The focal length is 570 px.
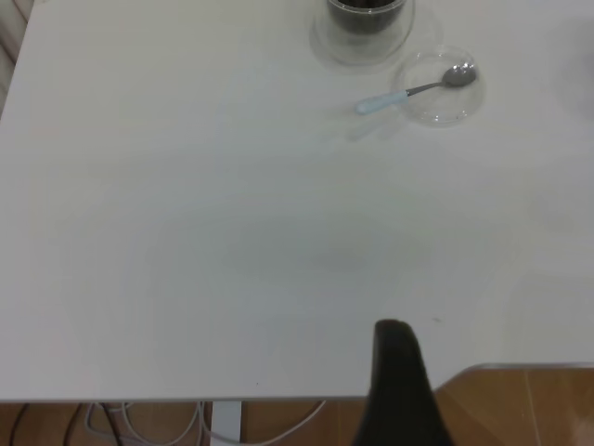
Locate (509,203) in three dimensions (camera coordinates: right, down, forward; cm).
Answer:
(18.7, -2.3, 52.0)

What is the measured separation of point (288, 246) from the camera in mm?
512

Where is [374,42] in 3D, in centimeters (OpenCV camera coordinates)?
(7.1, -18.9, 57.4)

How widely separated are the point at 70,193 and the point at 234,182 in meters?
0.156

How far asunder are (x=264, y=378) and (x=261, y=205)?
158mm

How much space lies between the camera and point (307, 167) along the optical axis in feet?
1.788

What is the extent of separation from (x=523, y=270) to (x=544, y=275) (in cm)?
1.7

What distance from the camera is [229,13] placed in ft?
2.072

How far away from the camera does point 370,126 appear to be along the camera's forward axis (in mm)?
561

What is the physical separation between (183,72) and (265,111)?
4.05 inches

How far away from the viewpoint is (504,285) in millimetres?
488

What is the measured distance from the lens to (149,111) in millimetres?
581

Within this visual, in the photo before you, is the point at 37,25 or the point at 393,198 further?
the point at 37,25

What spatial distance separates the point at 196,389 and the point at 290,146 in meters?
0.243

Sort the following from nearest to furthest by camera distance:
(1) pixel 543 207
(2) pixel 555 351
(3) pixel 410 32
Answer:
(2) pixel 555 351
(1) pixel 543 207
(3) pixel 410 32

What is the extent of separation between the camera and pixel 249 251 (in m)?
0.511

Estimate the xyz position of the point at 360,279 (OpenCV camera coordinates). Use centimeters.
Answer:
(5.0, 4.3, 49.6)

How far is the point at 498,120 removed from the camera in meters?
0.557

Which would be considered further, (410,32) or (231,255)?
(410,32)

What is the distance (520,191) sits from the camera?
0.524m

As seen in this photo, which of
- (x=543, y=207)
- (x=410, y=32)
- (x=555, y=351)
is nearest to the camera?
(x=555, y=351)

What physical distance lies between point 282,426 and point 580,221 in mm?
828
